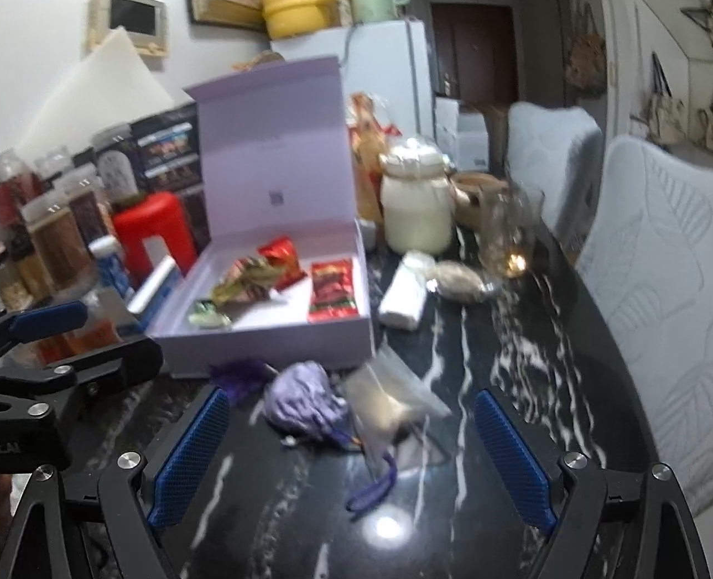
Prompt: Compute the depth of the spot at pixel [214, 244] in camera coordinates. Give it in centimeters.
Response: 48 cm

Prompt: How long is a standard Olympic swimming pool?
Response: A standard Olympic swimming pool is 50 metres long.

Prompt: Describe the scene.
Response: A dark, glossy surface with white veining holds an open lavender box with shiny wrapped packets inside, along with jars, a small purple pouch and a clear bag. Pale covered chairs stand on the right, and a dark door is visible in the background. Black gripper jaws with blue pads reach in from the bottom.

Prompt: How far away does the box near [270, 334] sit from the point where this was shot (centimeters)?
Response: 30 cm

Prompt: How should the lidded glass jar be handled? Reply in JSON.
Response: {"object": "lidded glass jar", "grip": "around the body, not by the lid", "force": "firm but gentle", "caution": "keep upright and avoid knocking it"}

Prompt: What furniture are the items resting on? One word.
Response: Table

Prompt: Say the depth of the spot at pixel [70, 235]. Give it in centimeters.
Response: 27 cm

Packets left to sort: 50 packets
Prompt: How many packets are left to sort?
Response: 50 packets

